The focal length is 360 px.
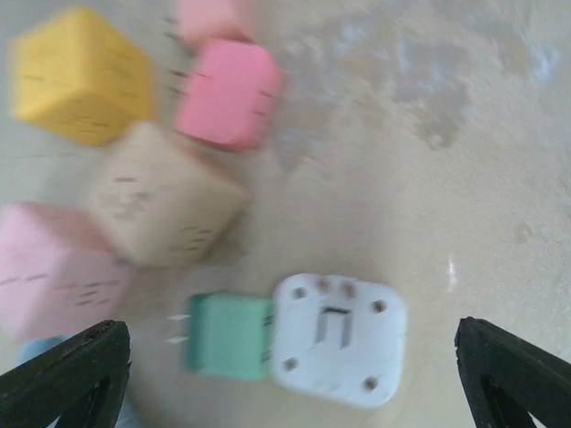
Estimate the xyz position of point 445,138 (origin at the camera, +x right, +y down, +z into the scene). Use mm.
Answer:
(83, -39, 182)

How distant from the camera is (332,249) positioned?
0.636 ft

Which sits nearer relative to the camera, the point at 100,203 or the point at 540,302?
the point at 540,302

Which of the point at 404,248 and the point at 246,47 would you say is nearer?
the point at 404,248

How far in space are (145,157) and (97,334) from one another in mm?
111

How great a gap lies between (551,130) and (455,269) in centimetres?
7.9

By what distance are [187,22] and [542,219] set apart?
0.741 ft

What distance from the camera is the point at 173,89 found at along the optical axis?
9.87 inches

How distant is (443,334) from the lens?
16.9 cm

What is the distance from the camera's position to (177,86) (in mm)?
250

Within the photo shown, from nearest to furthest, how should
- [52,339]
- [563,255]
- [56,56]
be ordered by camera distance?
[563,255] < [56,56] < [52,339]

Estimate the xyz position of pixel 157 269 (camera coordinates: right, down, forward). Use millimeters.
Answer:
(-84, 36, 233)

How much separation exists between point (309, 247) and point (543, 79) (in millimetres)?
143

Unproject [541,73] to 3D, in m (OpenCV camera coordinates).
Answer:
(0.125, -0.069, 0.171)

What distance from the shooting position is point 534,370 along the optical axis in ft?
0.219

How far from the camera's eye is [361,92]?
0.202 metres

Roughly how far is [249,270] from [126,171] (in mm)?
86

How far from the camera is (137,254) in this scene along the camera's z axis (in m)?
0.173

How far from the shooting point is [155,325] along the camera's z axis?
0.227m

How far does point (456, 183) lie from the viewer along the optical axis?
0.581ft

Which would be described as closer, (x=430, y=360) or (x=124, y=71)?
(x=430, y=360)

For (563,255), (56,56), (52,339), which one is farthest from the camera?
(52,339)

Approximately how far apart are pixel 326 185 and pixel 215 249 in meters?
0.078
